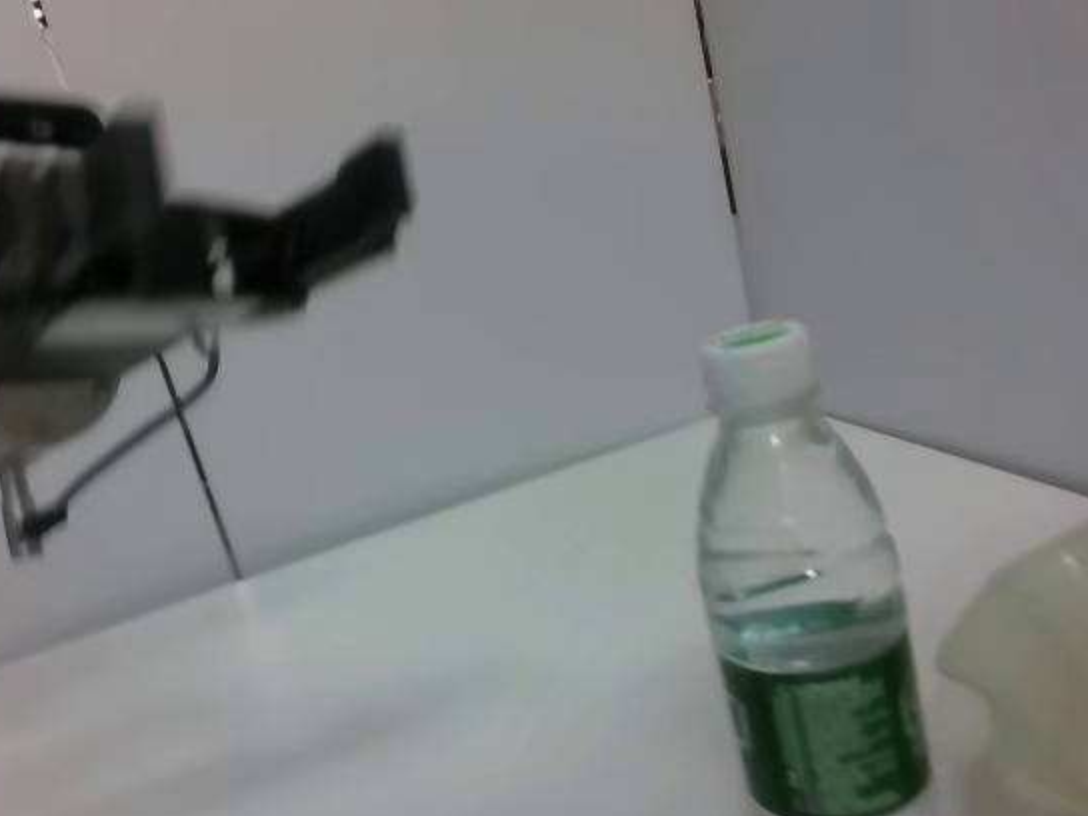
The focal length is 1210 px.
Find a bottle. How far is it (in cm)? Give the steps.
Location: (797, 555)
Opposite edges: (710, 629), (901, 588)
Apparent span = √((901 - 710)² + (629 - 588)²) = 195 px
Actual span ≈ 5.8 cm
Depth = focal length · actual span / apparent span = 1210 · 5.8 / 195 = 36.0 cm
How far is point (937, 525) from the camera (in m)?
0.62
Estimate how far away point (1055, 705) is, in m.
0.41
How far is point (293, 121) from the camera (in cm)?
74.8
